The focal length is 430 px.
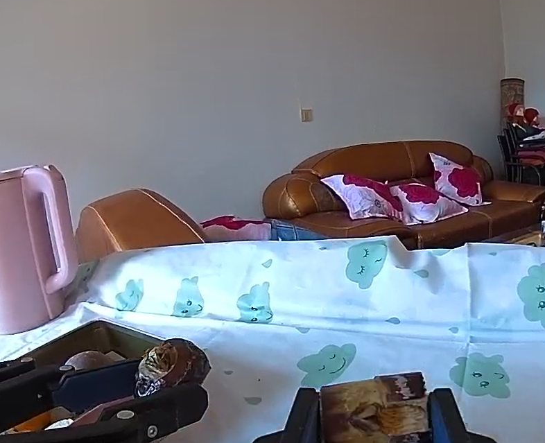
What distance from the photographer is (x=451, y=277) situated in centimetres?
36.6

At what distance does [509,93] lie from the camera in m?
3.861

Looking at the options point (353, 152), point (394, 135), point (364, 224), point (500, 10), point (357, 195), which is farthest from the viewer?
point (500, 10)

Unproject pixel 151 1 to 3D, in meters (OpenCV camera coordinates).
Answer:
(-0.811, -1.369, 2.327)

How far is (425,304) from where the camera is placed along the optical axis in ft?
1.173

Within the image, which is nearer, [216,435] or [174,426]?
[174,426]

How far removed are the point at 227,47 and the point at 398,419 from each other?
2777 millimetres

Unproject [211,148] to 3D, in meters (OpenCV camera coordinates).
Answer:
(-0.385, -0.453, 2.611)

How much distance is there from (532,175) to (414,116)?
1.200 metres

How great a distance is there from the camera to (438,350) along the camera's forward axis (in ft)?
1.048

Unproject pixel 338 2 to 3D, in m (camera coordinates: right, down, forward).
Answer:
(0.403, -1.691, 2.937)

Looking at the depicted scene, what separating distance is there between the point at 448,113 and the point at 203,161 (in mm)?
2278

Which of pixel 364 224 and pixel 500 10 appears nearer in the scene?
pixel 364 224

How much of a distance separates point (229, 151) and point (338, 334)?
2375 millimetres

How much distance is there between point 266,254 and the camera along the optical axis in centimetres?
47.9

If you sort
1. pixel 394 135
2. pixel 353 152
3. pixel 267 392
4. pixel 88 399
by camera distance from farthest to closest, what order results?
1. pixel 394 135
2. pixel 353 152
3. pixel 267 392
4. pixel 88 399

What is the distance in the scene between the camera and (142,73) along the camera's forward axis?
2357mm

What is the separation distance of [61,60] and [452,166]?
2766 mm

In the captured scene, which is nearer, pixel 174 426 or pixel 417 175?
pixel 174 426

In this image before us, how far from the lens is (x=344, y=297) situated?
1.318 ft

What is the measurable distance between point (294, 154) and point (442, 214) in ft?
3.468

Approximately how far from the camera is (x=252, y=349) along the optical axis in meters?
0.377

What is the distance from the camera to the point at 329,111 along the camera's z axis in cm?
298.3
